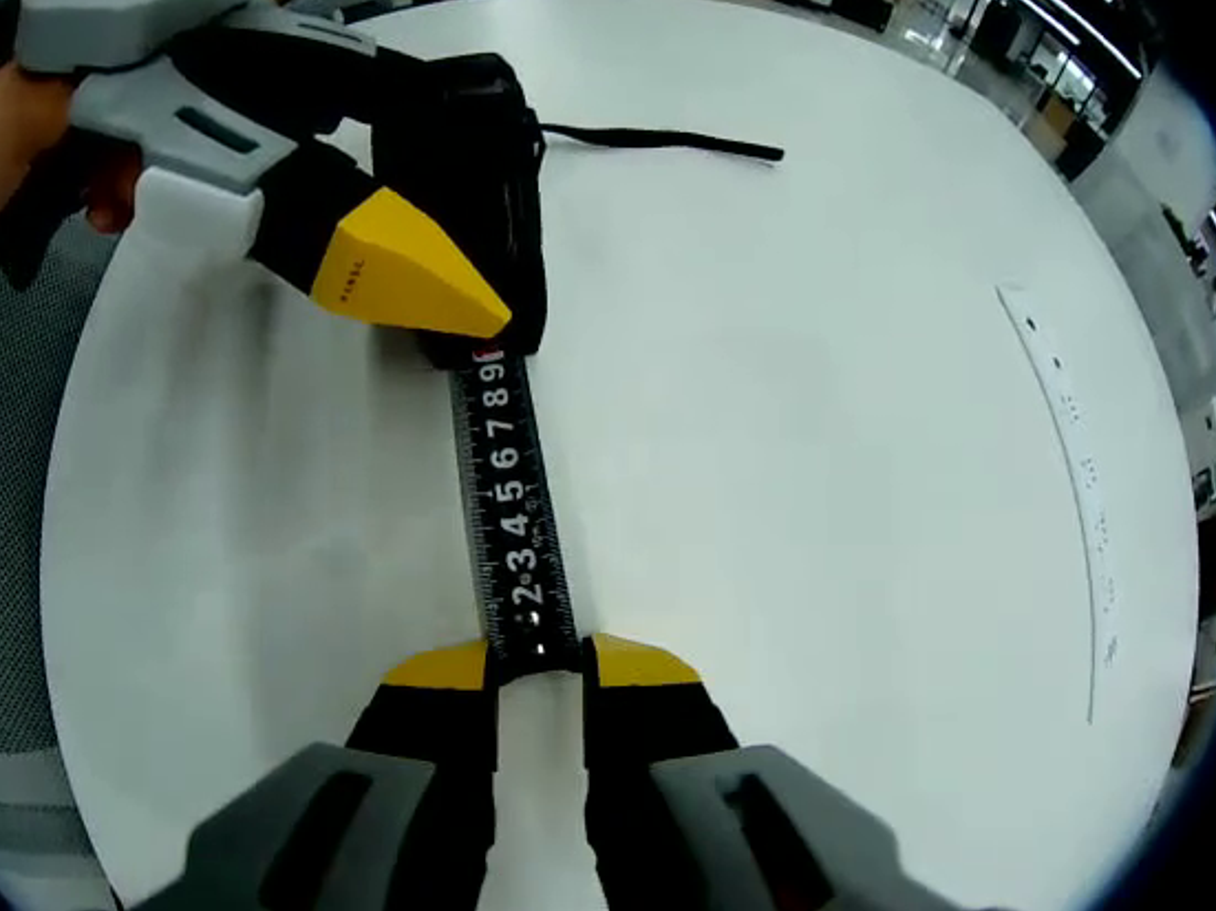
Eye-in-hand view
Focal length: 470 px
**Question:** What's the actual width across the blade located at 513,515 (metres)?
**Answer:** approx. 0.022 metres

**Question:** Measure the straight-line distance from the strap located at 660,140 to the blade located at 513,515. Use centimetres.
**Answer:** approx. 20.2 centimetres

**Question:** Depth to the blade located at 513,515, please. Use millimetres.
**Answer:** approx. 121 millimetres

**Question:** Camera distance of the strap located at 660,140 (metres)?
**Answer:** approx. 0.204 metres

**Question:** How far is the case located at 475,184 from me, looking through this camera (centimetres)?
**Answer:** approx. 10.6 centimetres

